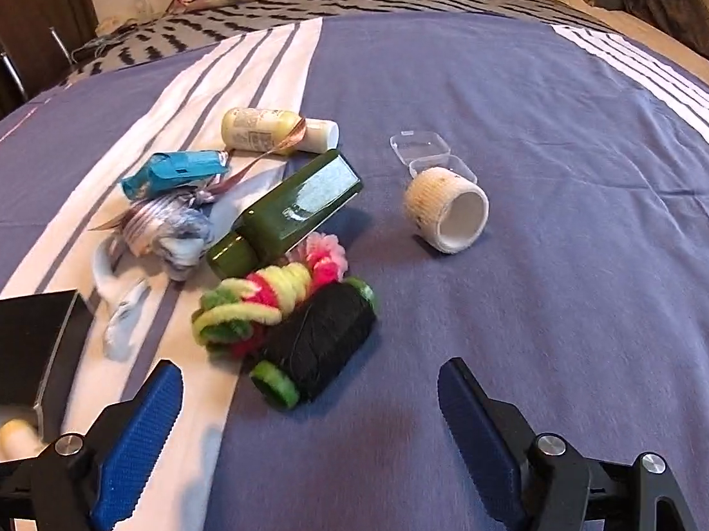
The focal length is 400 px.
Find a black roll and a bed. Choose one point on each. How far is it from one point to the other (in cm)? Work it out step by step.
Black roll: pixel (318, 344), depth ~ 13.3 cm
Bed: pixel (534, 292), depth ~ 15.3 cm
Difference in the image plane ~ 9.6 cm
Depth difference = 15.3 - 13.3 = 2.0 cm
Distance = sqrt(difference in the image plane**2 + depth difference**2) = sqrt(9.6**2 + 2.0**2) = 9.8 cm
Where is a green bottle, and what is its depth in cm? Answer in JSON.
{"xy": [289, 212], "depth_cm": 17.8}
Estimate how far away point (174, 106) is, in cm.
41.7
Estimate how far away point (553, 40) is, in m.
0.48
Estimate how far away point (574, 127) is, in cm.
26.5
